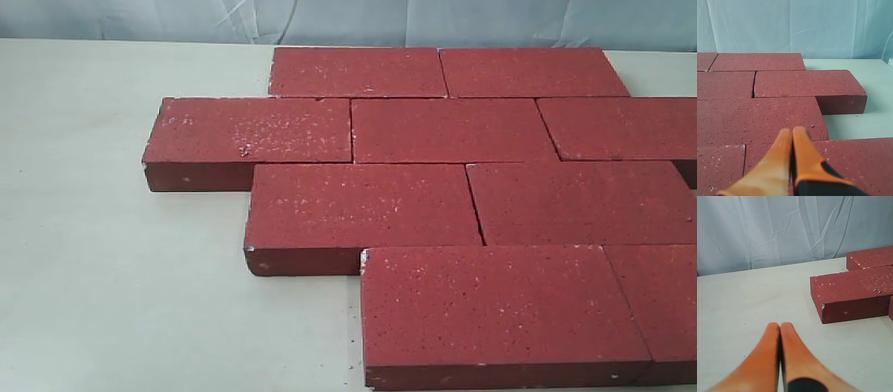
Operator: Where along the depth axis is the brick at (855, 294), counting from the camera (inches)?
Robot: Approximately 15.7 inches.
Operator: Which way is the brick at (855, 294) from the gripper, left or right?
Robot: For the brick at (855, 294), it's right.
